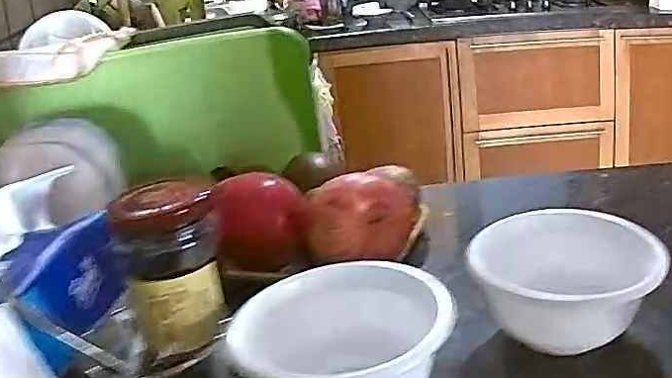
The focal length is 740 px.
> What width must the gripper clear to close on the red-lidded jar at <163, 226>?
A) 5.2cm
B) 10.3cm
A
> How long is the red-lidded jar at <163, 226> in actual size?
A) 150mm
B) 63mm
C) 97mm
C
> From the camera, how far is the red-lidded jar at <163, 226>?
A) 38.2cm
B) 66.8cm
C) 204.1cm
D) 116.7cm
A
